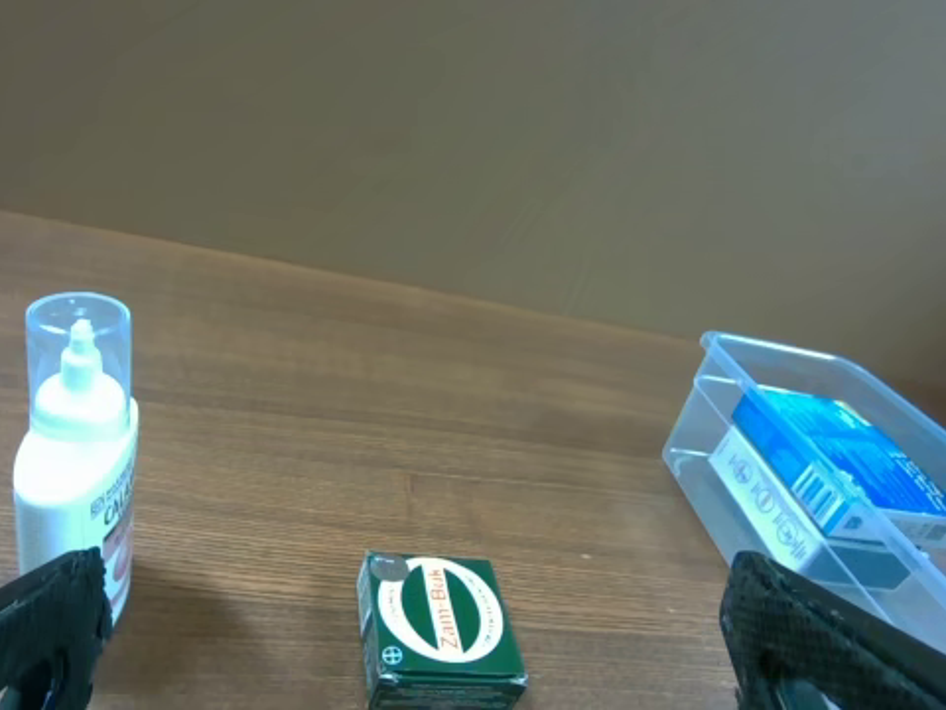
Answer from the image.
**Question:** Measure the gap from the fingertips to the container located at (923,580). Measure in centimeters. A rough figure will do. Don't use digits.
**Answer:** twenty-nine centimetres

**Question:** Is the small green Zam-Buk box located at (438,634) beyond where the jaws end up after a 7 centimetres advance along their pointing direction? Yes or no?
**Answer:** yes

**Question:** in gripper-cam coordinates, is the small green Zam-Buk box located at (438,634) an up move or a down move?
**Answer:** down

